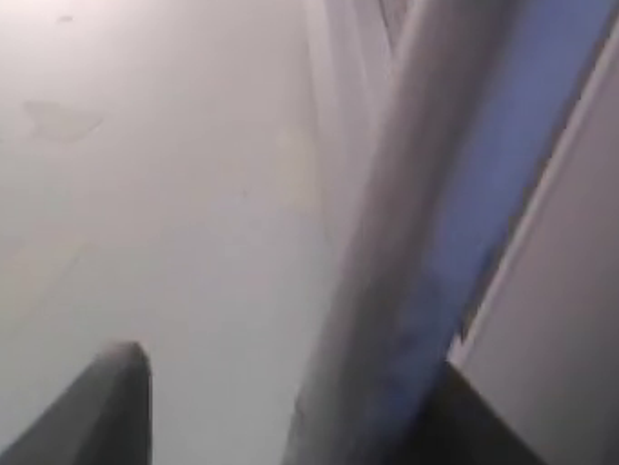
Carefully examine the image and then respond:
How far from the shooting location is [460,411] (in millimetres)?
101

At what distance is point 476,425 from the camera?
0.098 metres

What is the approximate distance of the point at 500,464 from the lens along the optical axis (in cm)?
9.1

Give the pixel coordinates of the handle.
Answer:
(422, 235)

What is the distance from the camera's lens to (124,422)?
9.8cm

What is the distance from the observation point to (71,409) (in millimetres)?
96
